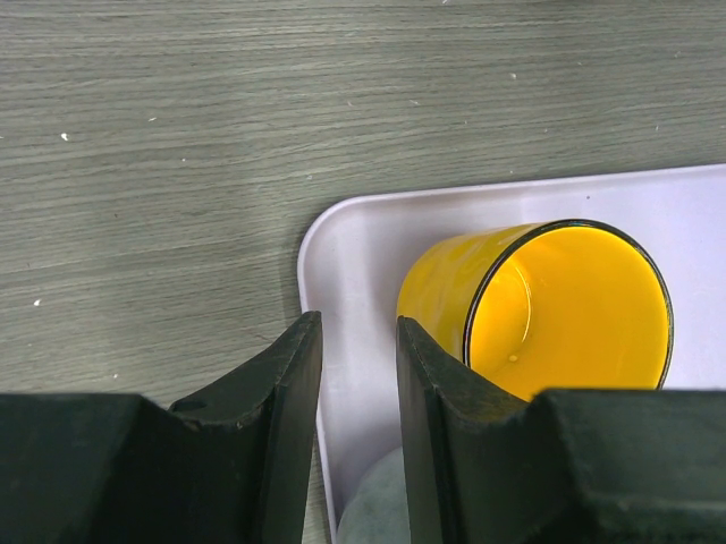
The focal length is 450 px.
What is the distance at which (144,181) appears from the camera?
0.652ft

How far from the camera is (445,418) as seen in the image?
0.220 ft

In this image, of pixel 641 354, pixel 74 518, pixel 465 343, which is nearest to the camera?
pixel 74 518

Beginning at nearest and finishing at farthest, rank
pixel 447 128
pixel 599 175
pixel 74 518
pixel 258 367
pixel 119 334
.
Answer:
pixel 74 518 < pixel 258 367 < pixel 119 334 < pixel 447 128 < pixel 599 175

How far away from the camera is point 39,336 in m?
0.190

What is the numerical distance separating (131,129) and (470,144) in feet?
0.547

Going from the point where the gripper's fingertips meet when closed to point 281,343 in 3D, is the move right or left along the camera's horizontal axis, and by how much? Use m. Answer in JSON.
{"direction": "left", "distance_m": 0.018}

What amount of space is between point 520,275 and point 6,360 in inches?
9.60

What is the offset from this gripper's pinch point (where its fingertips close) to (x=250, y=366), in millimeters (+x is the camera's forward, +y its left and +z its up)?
(-53, 22, -3)

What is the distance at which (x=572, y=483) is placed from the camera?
0.110 feet

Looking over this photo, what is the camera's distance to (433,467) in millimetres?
71

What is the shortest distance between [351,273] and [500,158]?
10.6 centimetres

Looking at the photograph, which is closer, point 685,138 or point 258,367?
point 258,367

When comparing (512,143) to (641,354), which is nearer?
(641,354)

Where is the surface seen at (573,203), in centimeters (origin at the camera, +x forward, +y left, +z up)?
(25.4, -12.1, 4.1)

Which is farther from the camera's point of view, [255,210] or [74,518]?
[255,210]

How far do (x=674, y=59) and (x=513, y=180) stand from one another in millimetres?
137

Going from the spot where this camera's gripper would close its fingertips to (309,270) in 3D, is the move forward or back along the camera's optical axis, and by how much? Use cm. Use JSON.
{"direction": "forward", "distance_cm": 6.7}

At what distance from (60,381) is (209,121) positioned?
13.4cm

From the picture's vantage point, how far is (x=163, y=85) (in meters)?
0.199

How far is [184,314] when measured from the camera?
0.674ft

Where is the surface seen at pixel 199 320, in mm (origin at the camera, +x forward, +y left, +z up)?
(207, 77, -22)

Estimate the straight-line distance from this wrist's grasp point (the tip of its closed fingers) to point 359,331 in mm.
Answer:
77

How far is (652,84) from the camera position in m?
0.268

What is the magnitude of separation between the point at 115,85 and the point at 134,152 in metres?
0.030

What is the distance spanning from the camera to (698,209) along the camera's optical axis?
0.278 metres

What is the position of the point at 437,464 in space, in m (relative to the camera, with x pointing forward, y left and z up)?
(0.069, -0.012, -0.030)
